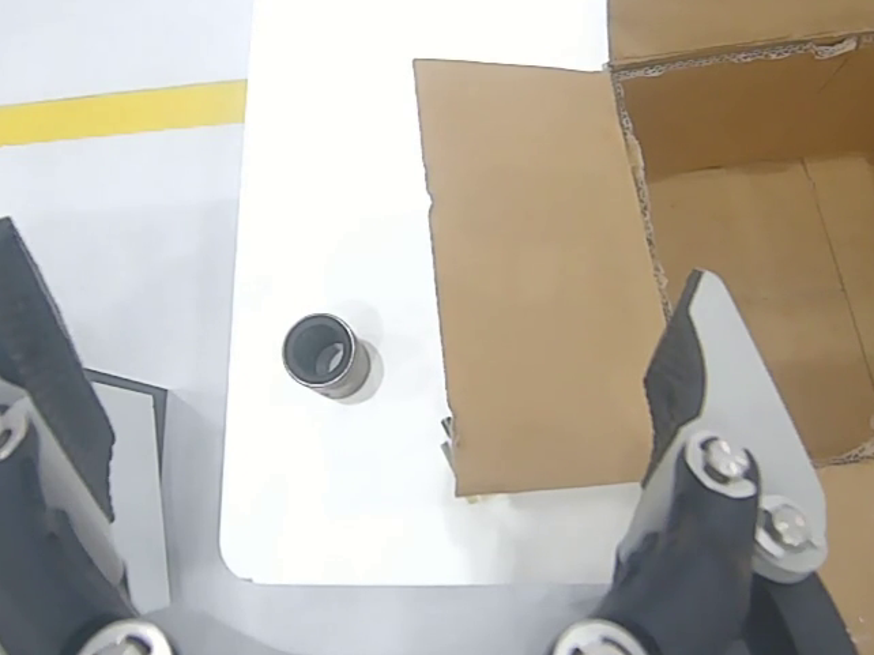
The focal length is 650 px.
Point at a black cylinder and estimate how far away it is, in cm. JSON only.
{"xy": [327, 358], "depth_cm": 44.3}
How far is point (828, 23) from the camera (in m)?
0.366
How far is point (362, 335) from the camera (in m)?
0.516
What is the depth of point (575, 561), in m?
0.444
